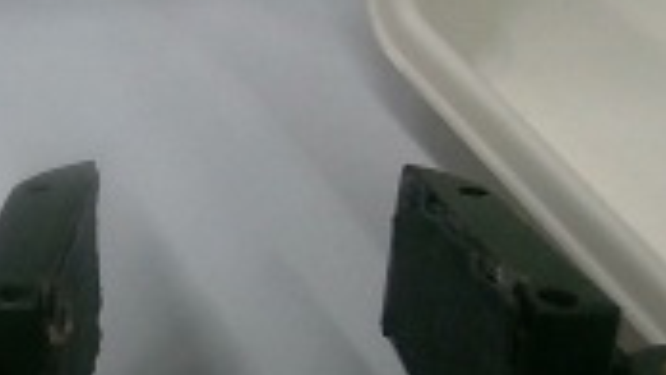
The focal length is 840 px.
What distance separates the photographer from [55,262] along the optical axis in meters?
0.075

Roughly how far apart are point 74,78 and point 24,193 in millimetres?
60

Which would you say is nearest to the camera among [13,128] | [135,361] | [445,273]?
[445,273]

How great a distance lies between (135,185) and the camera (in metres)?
0.133

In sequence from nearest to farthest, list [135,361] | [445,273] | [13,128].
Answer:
1. [445,273]
2. [135,361]
3. [13,128]

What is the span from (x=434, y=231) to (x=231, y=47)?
0.249ft

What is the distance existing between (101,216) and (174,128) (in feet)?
0.069

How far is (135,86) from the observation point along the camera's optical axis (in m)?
0.145

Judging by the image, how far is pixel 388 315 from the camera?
12.0 cm

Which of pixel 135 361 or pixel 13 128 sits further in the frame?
pixel 13 128

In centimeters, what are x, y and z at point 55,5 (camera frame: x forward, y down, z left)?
(15.5, -3.5, 5.4)

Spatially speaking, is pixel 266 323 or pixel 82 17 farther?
pixel 82 17

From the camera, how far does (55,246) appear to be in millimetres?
78

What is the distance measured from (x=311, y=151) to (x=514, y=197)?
0.032m

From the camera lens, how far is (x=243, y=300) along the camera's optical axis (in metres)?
0.123

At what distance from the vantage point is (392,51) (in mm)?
142

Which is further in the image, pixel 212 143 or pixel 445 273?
pixel 212 143

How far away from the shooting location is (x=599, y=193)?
139 mm

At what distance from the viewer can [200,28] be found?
0.155m

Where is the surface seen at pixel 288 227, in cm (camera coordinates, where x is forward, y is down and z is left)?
(13.1, 0.6, 0.7)

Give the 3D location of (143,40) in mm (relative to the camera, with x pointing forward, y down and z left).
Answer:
(152, -28, 35)

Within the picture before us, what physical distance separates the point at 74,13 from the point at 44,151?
33mm
